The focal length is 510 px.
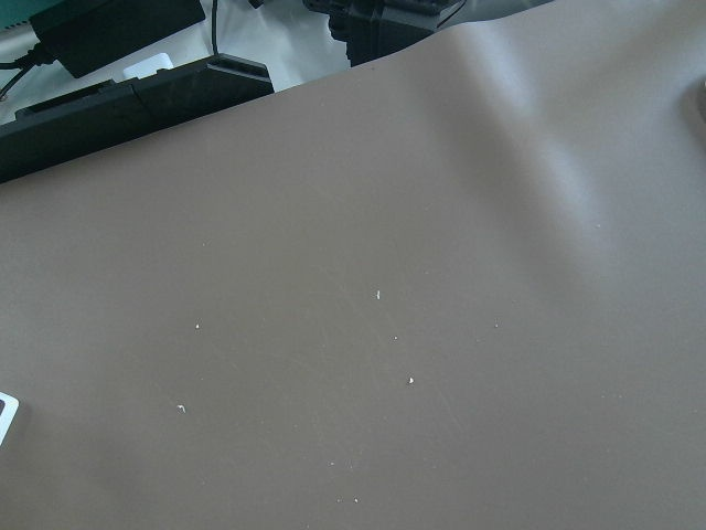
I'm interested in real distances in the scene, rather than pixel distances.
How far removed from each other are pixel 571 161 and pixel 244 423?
0.346 meters

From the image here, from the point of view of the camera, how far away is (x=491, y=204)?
0.431 metres

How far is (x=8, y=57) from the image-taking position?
0.539 m

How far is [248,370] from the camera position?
0.402 meters

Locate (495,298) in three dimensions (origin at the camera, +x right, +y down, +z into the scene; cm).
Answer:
(11.4, 2.5, 41.2)

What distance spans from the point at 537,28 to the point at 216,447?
456 millimetres

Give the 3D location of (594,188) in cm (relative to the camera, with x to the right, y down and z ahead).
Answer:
(20.3, -6.7, 43.4)

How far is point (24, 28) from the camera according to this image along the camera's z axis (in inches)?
20.46

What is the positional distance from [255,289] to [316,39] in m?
0.326

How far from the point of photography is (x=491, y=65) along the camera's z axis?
46.2cm

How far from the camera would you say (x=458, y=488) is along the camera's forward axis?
1.246 feet

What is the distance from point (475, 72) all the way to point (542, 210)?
0.139 meters

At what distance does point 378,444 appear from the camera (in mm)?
388

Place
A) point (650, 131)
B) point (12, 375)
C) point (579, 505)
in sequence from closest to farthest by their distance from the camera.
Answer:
point (579, 505) < point (12, 375) < point (650, 131)

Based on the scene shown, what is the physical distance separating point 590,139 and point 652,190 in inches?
2.62

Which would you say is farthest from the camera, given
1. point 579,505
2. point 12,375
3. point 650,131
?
point 650,131

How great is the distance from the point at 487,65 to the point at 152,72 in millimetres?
341

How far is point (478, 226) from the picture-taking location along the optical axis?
1.401 ft

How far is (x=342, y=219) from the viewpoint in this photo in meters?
0.430

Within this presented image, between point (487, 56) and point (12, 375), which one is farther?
point (487, 56)

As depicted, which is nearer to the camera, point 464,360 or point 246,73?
point 464,360

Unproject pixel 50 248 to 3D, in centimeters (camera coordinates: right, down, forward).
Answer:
(-25.3, -1.6, 42.7)
